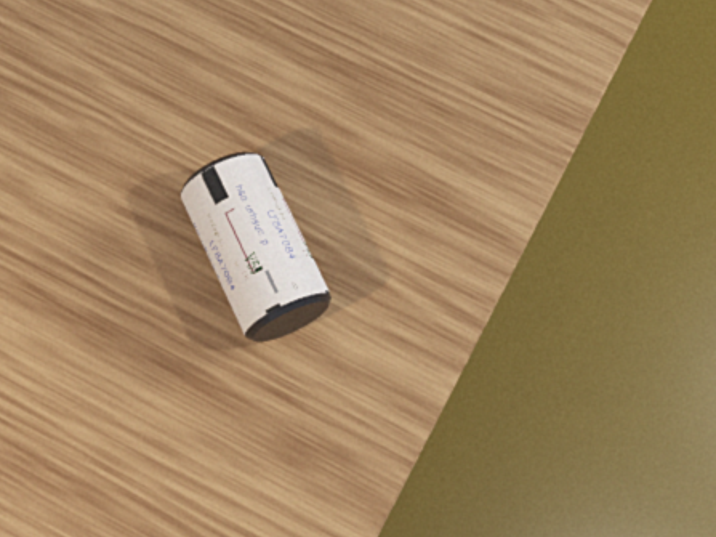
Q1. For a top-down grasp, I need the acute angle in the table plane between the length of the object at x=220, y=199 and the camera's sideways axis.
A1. 65°

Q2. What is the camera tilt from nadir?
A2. 19°

